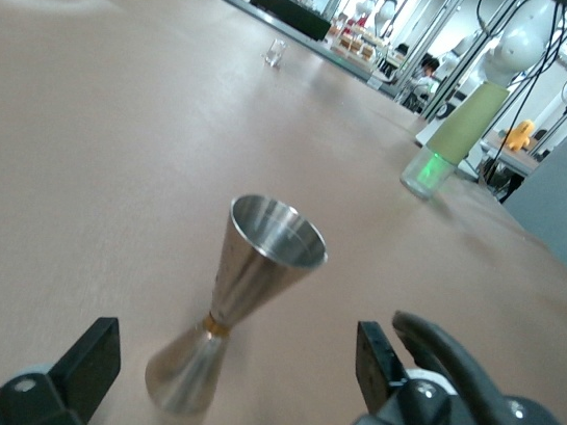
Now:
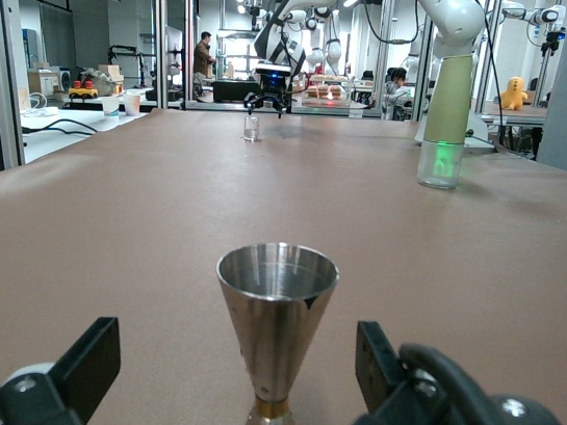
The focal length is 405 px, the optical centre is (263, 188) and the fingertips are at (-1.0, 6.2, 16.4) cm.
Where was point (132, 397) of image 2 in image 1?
[93, 262]
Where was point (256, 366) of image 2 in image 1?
[227, 296]
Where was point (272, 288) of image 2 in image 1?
[265, 240]
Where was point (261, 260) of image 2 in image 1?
[268, 213]
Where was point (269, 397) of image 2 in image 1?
[221, 320]
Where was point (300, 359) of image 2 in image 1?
[259, 305]
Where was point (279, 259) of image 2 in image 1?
[283, 219]
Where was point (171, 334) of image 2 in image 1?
[141, 221]
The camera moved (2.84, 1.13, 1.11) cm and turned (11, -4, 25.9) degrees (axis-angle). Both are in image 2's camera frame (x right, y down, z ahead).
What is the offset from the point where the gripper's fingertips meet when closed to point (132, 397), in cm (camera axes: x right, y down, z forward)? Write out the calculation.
In image 1: (93, 262)
Lens distortion: small
With the camera's turn undone = (93, 262) rotated by (-11, 4, -25.9) degrees = (183, 407)
Disparity in x = 183 - 132 = 51 px
Pixels from centre = 183 - 263 = -80 px
Depth = (focal length * move right - pixels from centre * move ahead) / disparity = (405 * 2.84 - (-80) * 1.11) / 51 = (1150.2 - (-88.8)) / 51 = 1239 / 51 = 24.3 cm
Right of the camera: about -7.9 cm
Down from the camera: about 12.7 cm
Offset = (right, down, depth) - fingertips = (-7.9, 12.7, 24.3) - (-1.0, 6.2, 16.4) = (-6.9, 6.5, 7.9) cm
Would the fingertips close on that exact spot? no
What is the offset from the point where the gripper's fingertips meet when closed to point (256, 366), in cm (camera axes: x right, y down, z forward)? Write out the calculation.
In image 1: (227, 296)
Lens distortion: small
With the camera's turn undone = (227, 296) rotated by (-11, 4, -25.9) degrees = (326, 381)
Disparity in x = 326 - 256 = 70 px
Pixels from centre = 326 - 263 = 63 px
Depth = (focal length * move right - pixels from centre * move ahead) / disparity = (405 * 2.84 - 63 * 1.11) / 70 = (1150.2 - 69.93) / 70 = 1080.27 / 70 = 15.4 cm
Right of the camera = (x - centre x) * depth / focal length = (256 - 263) * 15.4 / 405 = -0.3 cm
Down from the camera = (y - centre y) * depth / focal length = (366 - 188) * 15.4 / 405 = 6.8 cm
Offset = (right, down, depth) - fingertips = (-0.3, 6.8, 15.4) - (-1.0, 6.2, 16.4) = (0.7, 0.6, -1.0) cm
Would the fingertips close on that exact spot? yes
